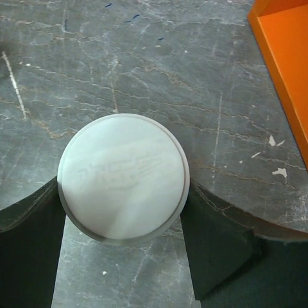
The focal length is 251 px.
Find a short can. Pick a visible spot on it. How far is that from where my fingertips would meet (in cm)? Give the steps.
Where the fingertips would meet: at (123, 183), depth ≈ 14.9 cm
Short can: at (123, 176), depth ≈ 12.1 cm
Forward = object depth - fingertip depth = 12.1 - 14.9 = -2.8 cm
Right of the fingertips ≈ 0.0 cm
Down from the fingertips ≈ -0.6 cm
Straight-line distance = √(forward² + right² + down²) = √((-2.8)² + 0.0² + (-0.6)²) = 2.9 cm
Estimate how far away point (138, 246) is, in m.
0.188
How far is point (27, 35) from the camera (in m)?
0.225
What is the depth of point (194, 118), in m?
0.203
